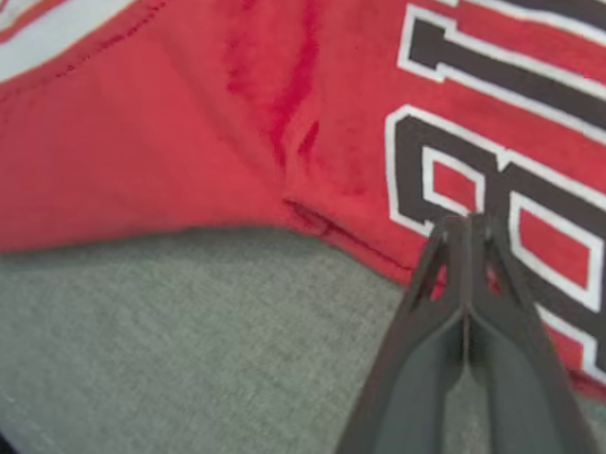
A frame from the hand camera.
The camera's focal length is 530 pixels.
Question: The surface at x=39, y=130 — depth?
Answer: Approx. 0.151 meters.

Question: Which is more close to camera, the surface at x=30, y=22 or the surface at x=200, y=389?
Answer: The surface at x=200, y=389.

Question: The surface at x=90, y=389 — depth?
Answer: Approx. 0.144 meters.

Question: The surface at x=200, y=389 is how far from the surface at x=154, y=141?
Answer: Approx. 0.058 meters.

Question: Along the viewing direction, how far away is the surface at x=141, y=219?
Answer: Approx. 0.137 meters.

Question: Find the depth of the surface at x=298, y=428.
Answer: Approx. 0.121 meters.

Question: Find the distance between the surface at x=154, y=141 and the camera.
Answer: Approx. 0.135 meters.

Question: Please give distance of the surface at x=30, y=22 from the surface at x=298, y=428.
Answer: Approx. 0.127 meters.

